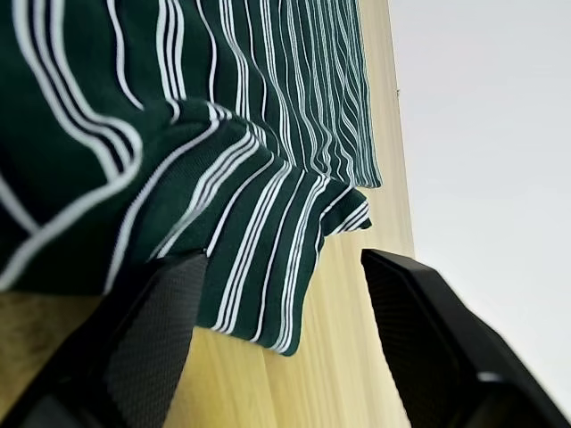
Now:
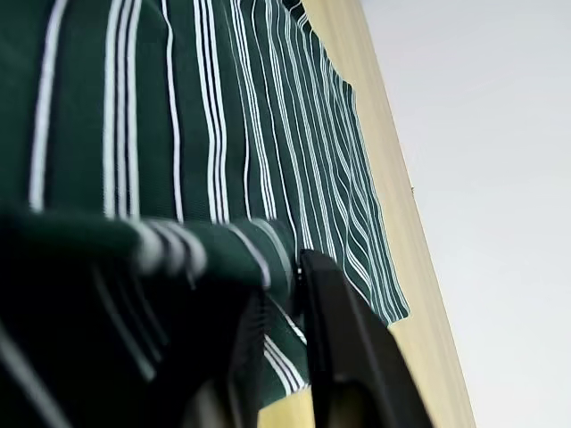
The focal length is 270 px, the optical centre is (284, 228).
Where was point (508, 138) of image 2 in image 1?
[494, 37]
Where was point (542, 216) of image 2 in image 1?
[507, 117]
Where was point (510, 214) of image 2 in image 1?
[481, 115]
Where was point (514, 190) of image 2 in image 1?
[489, 91]
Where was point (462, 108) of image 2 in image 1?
[459, 0]
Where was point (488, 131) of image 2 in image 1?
[478, 28]
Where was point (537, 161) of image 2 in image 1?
[515, 63]
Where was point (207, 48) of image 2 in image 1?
out of view
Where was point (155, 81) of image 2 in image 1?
out of view
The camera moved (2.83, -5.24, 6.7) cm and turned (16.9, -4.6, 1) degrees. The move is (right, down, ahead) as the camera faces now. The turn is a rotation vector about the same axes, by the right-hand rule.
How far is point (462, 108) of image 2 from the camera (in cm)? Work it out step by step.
Match in image 1: (459, 0)
Lens distortion: small
Corrected for the turn = (459, 0) rotated by (-16.9, 4.6, -1) degrees = (454, 102)
Parallax in x = 454 - 462 = -8 px, too small to triangulate
Depth ≈ 60.1 cm
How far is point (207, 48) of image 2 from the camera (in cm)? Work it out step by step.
Match in image 1: out of view, so can't triangulate
Depth ≈ 13.8 cm
